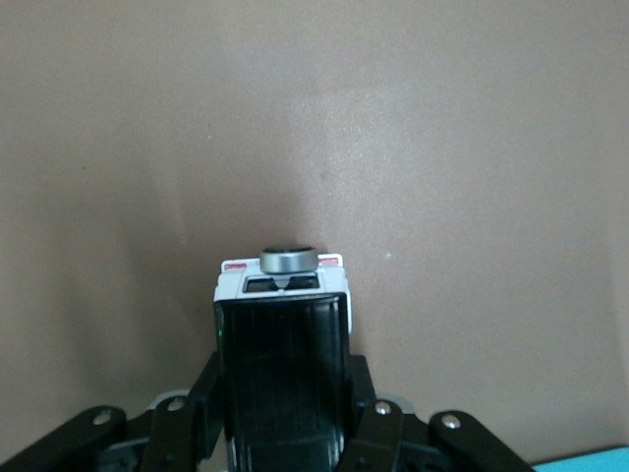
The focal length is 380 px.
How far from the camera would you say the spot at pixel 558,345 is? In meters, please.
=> 0.188
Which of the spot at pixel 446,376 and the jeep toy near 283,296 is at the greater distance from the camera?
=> spot at pixel 446,376
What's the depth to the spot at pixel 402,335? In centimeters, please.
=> 18.0
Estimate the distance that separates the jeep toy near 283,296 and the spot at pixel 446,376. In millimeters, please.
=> 106
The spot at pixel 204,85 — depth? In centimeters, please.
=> 16.0
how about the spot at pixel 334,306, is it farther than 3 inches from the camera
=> Yes.
